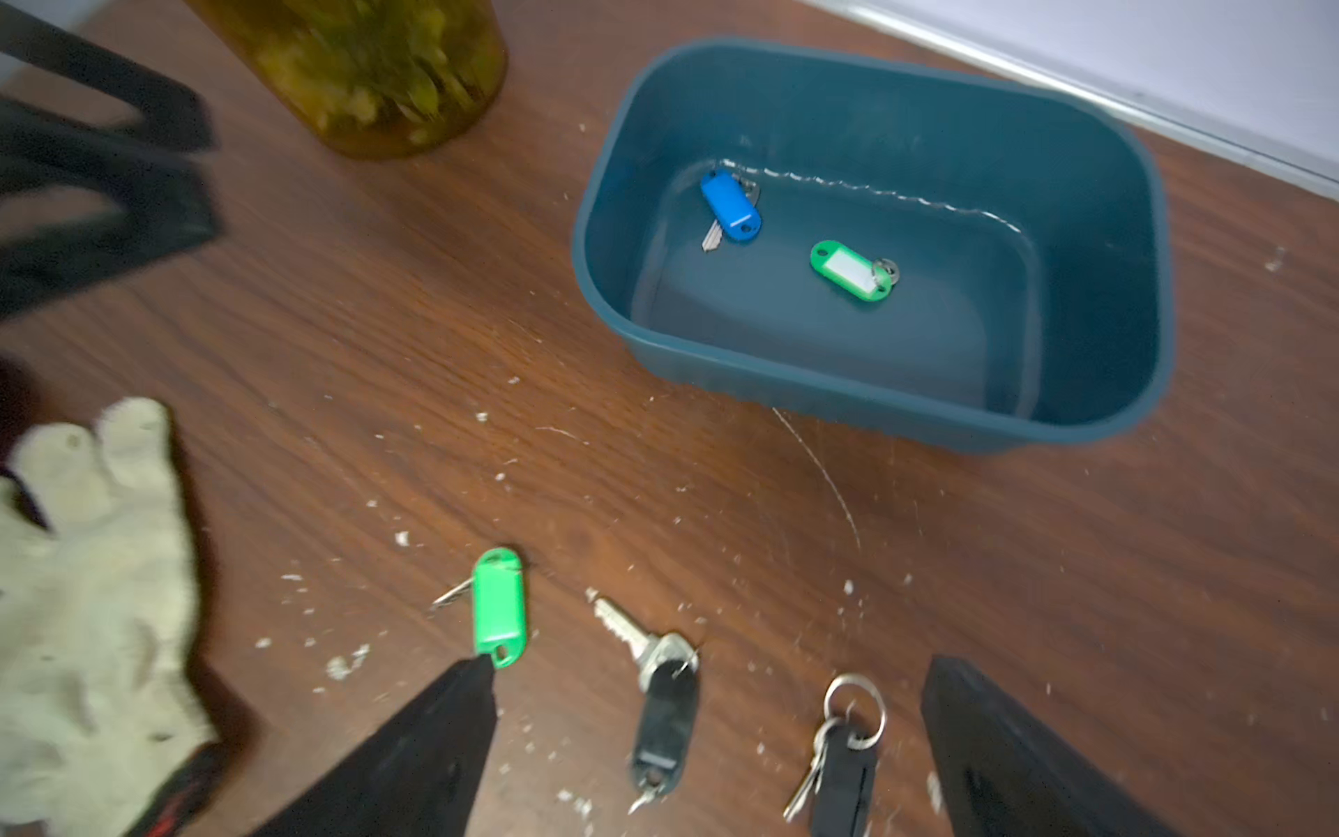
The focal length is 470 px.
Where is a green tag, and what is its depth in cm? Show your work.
Position in the image: (499, 585)
Endpoints: (473, 609), (525, 606)
Apparent span = sqrt((525 - 473)^2 + (609 - 606)^2) = 52 px
Real span: about 2.4 cm
Depth = focal length * real span / apparent span = 470 * 2.4 / 52 = 21.7 cm
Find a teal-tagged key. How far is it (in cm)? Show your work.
Position in the image: (862, 277)
Endpoints: (810, 257), (892, 286)
Apparent span = sqrt((892 - 810)^2 + (286 - 257)^2) = 87 px
Real span: about 4.9 cm
Depth = focal length * real span / apparent span = 470 * 4.9 / 87 = 26.5 cm
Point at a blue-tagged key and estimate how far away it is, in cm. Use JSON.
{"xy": [741, 222], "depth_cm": 28.4}
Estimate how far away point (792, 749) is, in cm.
20.4
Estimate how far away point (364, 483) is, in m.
0.25
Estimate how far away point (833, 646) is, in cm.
21.7
